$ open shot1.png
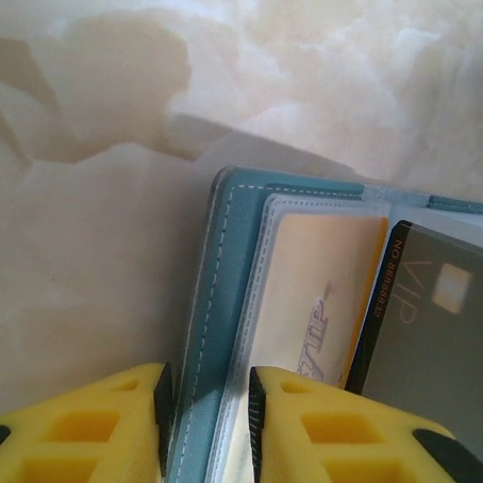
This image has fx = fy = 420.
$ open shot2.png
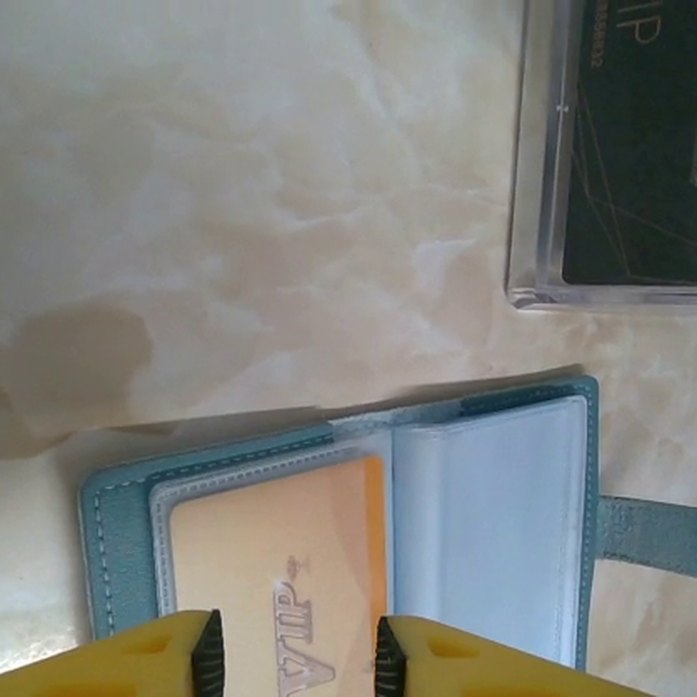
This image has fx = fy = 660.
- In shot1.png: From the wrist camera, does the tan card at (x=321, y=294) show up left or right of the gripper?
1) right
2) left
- 1) right
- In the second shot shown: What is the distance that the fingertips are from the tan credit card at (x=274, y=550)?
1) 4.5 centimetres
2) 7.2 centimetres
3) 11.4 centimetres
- 1) 4.5 centimetres
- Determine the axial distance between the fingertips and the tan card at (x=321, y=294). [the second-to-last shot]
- 2.3 centimetres.
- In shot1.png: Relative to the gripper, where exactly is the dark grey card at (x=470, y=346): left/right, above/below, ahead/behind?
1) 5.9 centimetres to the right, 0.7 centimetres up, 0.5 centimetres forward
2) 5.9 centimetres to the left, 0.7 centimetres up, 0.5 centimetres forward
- 1) 5.9 centimetres to the right, 0.7 centimetres up, 0.5 centimetres forward
